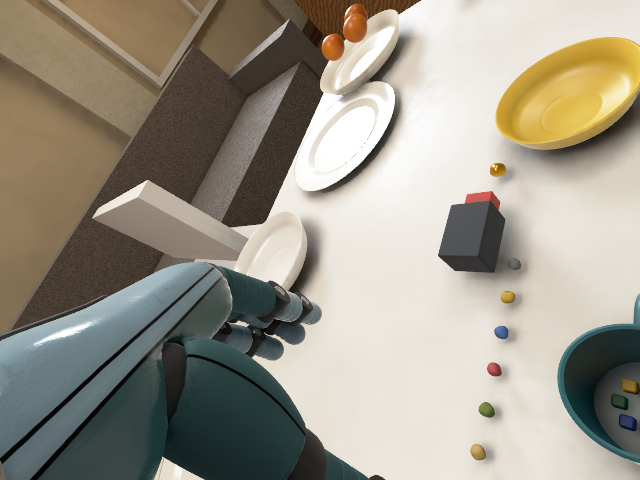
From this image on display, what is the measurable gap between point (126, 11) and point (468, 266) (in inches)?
131.61

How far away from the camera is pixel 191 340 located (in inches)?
3.15

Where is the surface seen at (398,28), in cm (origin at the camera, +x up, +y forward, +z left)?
(50.7, 84.6, -18.8)

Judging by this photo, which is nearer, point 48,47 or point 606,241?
point 606,241

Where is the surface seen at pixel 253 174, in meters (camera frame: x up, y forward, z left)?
(0.371, 2.000, 0.377)

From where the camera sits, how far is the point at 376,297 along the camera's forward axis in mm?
542

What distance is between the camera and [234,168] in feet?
7.043

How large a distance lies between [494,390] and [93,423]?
0.404m

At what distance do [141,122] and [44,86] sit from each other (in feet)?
2.147

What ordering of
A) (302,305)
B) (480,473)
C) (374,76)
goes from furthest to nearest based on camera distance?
1. (374,76)
2. (480,473)
3. (302,305)

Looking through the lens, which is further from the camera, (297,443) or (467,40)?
(467,40)

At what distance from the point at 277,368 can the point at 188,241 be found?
0.642 meters

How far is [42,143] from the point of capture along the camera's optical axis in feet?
7.745

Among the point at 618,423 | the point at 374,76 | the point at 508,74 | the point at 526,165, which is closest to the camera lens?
the point at 618,423

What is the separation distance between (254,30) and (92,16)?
1393 mm

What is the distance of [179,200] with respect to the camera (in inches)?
35.41

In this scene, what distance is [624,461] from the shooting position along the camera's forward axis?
0.280 meters

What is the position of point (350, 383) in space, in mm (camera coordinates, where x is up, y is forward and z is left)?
(-203, 500, -43)

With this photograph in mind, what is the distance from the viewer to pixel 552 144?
1.359ft

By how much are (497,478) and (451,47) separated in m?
0.735

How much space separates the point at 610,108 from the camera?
1.353 ft

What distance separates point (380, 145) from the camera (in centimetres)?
73.0

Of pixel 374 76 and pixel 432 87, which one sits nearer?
pixel 432 87
